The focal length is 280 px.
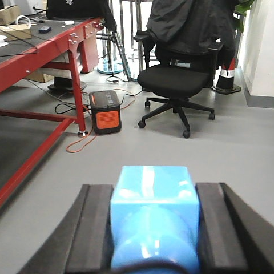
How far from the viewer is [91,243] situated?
82mm

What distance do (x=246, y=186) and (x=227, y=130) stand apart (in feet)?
2.092

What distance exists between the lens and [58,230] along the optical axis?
0.089m

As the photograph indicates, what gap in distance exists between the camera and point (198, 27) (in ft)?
6.948

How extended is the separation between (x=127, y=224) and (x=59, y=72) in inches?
80.69

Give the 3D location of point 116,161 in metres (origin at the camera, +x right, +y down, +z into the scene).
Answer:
(-0.141, 0.167, 1.923)

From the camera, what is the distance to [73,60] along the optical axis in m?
1.890

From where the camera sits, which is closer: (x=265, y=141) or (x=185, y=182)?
(x=185, y=182)

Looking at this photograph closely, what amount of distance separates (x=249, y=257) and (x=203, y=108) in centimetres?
234.9

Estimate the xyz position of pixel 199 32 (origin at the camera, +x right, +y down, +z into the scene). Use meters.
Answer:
(0.476, -0.798, 2.122)

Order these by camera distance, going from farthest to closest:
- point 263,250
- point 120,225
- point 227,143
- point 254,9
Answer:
1. point 254,9
2. point 227,143
3. point 120,225
4. point 263,250

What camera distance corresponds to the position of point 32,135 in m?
2.226

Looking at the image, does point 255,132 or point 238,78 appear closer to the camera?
point 255,132

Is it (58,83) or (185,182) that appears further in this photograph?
(58,83)

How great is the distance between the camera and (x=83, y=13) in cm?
214.3

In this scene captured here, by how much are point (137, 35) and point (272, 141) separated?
1.304m

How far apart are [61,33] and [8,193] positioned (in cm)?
96.7

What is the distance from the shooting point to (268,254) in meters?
0.067

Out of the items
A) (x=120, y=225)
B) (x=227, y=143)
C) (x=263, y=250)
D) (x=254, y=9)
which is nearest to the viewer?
(x=263, y=250)

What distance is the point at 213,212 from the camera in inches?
3.66

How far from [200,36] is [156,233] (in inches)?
88.33

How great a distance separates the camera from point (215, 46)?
76.72 inches

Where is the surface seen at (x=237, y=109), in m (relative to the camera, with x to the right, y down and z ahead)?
(0.907, -0.252, 2.520)
